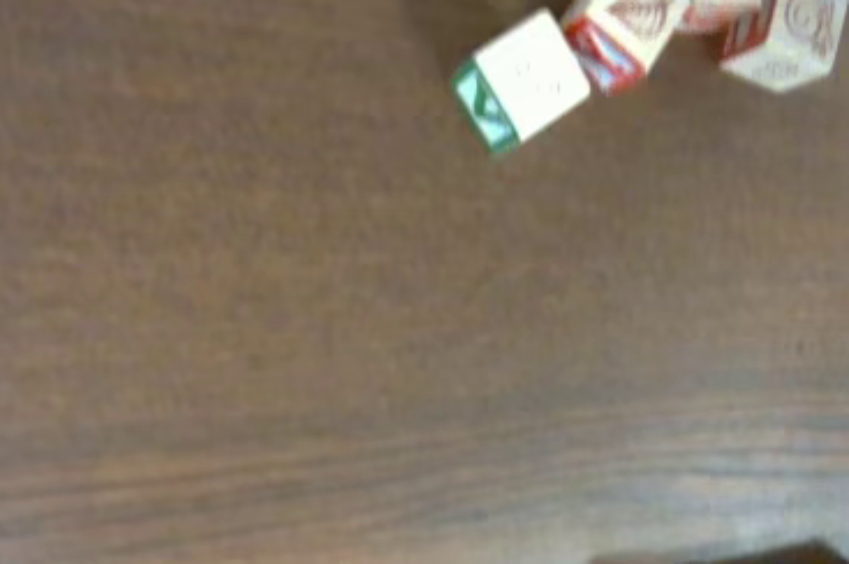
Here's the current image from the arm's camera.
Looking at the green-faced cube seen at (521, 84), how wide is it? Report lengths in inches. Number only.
1.5
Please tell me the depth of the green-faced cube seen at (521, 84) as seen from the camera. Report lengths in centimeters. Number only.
23.8
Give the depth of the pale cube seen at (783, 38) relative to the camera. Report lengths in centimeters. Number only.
26.5
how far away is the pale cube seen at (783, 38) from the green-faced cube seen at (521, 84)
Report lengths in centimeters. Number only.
10.2
